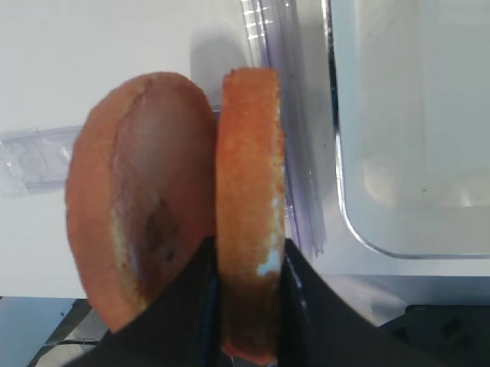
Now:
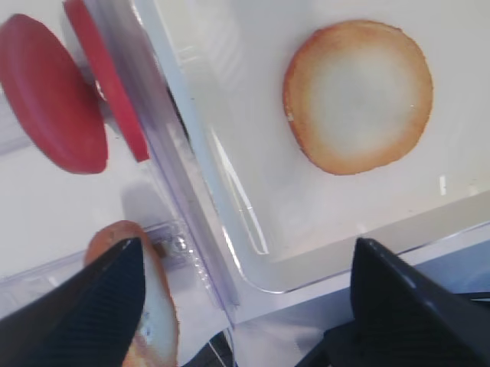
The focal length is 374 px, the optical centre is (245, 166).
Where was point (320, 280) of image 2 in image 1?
[473, 258]
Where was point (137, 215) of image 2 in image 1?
[209, 85]
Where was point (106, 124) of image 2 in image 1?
out of view
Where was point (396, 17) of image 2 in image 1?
out of view
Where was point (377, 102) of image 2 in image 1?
out of view
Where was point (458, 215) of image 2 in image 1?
out of view
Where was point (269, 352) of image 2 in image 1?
hidden
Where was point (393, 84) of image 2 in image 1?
out of view
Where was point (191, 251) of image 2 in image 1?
hidden
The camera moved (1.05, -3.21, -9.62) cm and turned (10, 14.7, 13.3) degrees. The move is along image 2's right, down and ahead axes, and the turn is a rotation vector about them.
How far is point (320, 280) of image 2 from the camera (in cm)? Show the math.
Same point in image 1: (473, 258)
Lens distortion: small
With the camera's turn undone = (473, 258) rotated by (-10, -14.7, -13.3) degrees = (385, 273)
Disparity in x = 385 - 320 = 65 px
Pixels from centre = 385 - 245 = 140 px
Depth = (focal length · move right - pixels from centre · move ahead) / disparity = (374 · 1.05 - 140 · (-9.62)) / 65 = (392.7 - (-1346.8)) / 65 = 1739.5 / 65 = 26.8 cm
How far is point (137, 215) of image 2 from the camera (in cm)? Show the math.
Same point in image 1: (209, 85)
Lens distortion: small
With the camera's turn undone = (209, 85) rotated by (-10, -14.7, -13.3) degrees = (99, 171)
Disparity in y = 171 - 215 = -44 px
Pixels from centre = 171 - 166 = 5 px
Depth = (focal length · move down - pixels from centre · move ahead) / disparity = (374 · (-3.21) - 5 · (-9.62)) / (-44) = (-1200.54 - (-48.1)) / (-44) = -1152.44 / (-44) = 26.2 cm
